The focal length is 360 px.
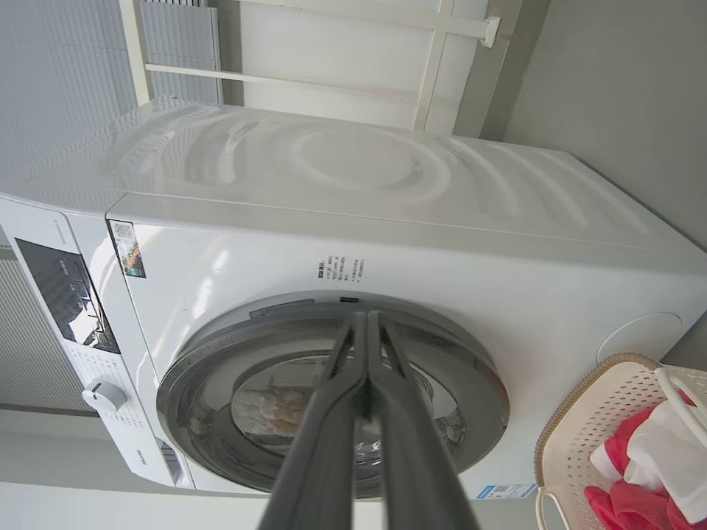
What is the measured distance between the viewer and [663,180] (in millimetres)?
529

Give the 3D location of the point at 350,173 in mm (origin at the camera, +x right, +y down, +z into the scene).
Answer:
(-4, -117, 464)

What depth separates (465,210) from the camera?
0.420 meters

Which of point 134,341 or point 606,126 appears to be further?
point 606,126

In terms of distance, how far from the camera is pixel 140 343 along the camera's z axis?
446 mm

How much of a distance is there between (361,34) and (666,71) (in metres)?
0.761

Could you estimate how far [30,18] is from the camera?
949 millimetres

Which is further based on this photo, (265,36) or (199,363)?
(265,36)

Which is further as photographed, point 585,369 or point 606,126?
point 606,126

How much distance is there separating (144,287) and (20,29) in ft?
3.724

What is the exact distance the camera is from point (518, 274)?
1.229 feet

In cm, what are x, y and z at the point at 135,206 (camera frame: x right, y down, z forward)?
(-21.9, -5.8, 36.0)

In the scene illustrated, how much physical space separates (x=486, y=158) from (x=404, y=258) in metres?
0.309

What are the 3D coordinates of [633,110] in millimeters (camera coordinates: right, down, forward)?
(480, -264, 603)

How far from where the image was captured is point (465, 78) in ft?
3.607

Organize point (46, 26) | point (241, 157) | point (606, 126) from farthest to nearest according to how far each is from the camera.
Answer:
point (46, 26)
point (606, 126)
point (241, 157)

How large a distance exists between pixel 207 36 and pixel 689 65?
1085 millimetres

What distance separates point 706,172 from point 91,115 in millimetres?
1471

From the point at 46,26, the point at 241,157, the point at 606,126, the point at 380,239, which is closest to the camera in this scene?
the point at 380,239

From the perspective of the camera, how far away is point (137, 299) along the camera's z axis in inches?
15.98

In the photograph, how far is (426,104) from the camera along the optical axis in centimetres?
109.6

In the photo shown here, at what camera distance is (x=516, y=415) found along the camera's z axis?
0.522 m

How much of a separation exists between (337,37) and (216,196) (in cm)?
86.7
